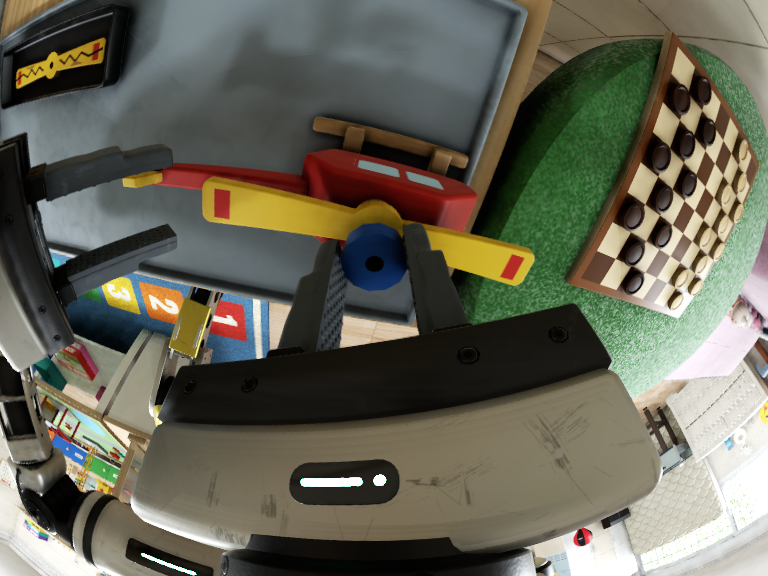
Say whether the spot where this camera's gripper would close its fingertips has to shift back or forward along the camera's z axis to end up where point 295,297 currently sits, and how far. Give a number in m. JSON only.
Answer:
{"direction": "back", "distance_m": 0.038}

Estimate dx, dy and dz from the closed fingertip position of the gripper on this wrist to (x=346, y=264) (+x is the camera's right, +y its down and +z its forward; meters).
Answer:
(-0.013, 0.009, -0.011)

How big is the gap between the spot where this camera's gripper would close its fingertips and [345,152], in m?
0.10

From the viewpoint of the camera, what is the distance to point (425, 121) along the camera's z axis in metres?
0.22

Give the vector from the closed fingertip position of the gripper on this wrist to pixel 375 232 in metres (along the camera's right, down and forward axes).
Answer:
(0.001, -0.005, -0.018)

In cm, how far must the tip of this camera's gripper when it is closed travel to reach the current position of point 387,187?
4.5

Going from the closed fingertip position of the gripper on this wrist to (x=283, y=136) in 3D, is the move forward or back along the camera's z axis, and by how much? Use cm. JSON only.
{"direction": "forward", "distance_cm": 6.9}

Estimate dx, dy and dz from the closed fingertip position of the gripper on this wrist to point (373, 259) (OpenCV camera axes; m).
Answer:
(0.000, 0.005, 0.001)

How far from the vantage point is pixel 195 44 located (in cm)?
16.0

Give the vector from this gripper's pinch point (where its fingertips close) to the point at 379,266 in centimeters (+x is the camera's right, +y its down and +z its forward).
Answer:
(0.3, 0.9, -0.5)

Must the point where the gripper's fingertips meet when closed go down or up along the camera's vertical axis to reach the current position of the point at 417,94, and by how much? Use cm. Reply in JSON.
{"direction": "up", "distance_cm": 13.3}

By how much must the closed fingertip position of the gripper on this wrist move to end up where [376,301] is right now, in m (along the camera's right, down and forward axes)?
(-0.003, 0.034, 0.176)

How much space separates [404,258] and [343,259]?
0.03 m

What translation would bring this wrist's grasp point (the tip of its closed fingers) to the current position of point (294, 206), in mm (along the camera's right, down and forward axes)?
(-44, -25, 4)

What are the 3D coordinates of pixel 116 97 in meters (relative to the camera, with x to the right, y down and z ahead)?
(-0.263, -0.187, 0.170)

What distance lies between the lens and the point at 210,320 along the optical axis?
0.61 metres

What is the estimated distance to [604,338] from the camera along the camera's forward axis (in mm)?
353

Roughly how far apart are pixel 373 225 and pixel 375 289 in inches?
1.25

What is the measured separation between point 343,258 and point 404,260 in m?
0.03

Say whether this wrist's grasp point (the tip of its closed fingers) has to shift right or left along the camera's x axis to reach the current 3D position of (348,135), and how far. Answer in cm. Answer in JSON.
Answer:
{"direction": "left", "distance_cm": 2.2}
